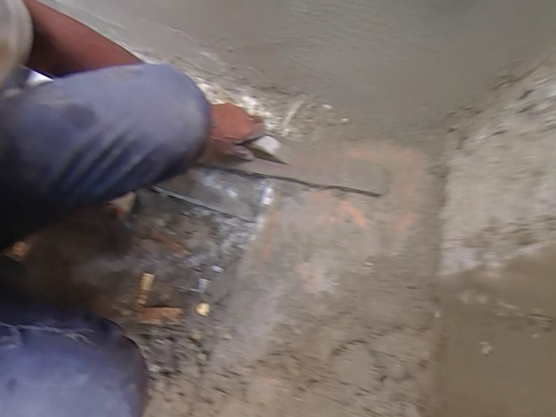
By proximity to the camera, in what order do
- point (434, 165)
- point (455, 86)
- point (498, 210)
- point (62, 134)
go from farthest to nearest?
point (434, 165) > point (455, 86) > point (498, 210) > point (62, 134)

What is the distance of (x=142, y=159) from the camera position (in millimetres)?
348

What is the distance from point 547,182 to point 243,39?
575 millimetres

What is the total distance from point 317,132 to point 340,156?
0.294ft

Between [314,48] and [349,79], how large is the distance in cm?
9.7

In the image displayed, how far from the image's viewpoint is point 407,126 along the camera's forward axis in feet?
2.280

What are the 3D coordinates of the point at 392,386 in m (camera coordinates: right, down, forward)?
(0.179, 0.278, 0.487)

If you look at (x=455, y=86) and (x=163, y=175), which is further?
(x=455, y=86)

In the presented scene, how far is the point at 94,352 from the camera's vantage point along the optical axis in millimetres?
239

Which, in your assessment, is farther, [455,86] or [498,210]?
[455,86]

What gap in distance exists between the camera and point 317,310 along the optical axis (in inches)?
22.57

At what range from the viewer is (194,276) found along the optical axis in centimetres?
63.7

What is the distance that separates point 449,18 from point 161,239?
65.5cm

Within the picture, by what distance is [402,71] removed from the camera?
619 mm

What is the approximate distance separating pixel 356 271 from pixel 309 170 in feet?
0.735

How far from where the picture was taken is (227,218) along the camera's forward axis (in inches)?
26.48

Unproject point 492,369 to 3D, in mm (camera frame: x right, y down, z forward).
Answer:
(278, 209, 405)

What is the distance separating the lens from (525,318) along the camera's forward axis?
371 mm

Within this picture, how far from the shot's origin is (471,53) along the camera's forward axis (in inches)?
21.82

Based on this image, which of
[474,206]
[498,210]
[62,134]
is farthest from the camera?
[474,206]

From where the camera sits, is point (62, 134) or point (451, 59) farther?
point (451, 59)

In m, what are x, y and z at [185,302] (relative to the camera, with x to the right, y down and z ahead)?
(-0.180, 0.184, 0.607)

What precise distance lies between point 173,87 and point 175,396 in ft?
1.695
